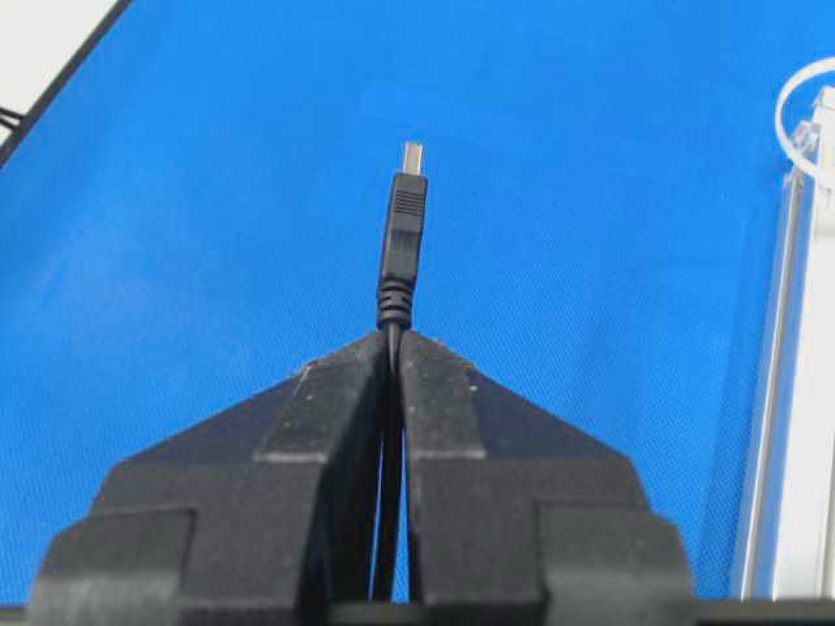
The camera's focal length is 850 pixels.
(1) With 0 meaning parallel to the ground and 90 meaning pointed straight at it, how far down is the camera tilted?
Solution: 58 deg.
